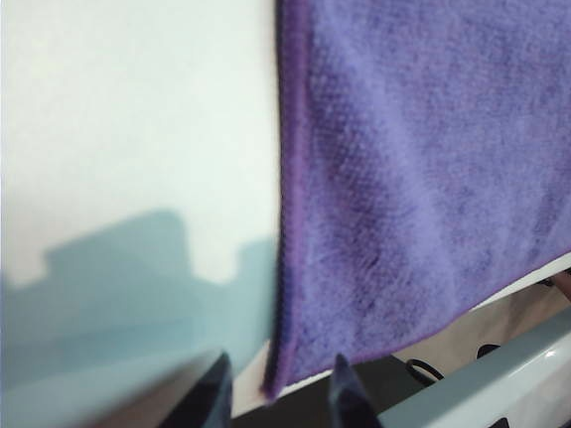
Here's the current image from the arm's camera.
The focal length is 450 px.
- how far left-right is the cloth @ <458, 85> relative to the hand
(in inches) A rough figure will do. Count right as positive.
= +2
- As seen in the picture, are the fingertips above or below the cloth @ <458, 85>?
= below
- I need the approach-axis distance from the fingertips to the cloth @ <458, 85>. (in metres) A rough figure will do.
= 0.07
